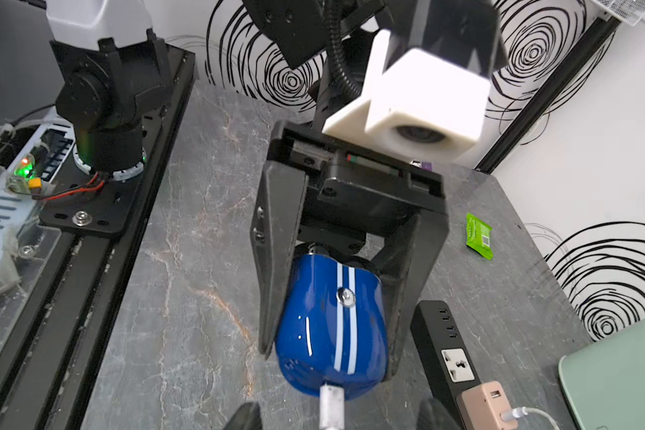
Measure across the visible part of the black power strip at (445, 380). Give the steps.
Real size ≈ 5.8 cm
Edge pixels: (429, 387), (475, 368)
Size in the image = sqrt((475 - 429)^2 + (387 - 368)^2) = 50 px
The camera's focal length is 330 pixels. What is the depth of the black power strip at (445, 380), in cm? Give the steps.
Depth = focal length * real size / size in the image = 330 * 5.8 / 50 = 38.3 cm
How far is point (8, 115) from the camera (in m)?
0.379
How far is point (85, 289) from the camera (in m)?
0.304
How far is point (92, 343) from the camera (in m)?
0.281
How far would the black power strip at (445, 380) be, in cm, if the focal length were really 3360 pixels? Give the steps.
Depth = focal length * real size / size in the image = 3360 * 5.8 / 50 = 389.8 cm
